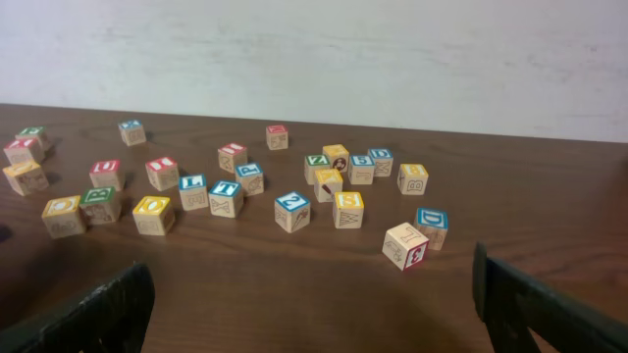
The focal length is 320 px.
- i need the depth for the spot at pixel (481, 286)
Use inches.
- 3.7 inches.
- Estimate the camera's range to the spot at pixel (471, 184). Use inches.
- 17.3 inches.
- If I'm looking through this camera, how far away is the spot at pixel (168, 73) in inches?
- 23.0 inches.
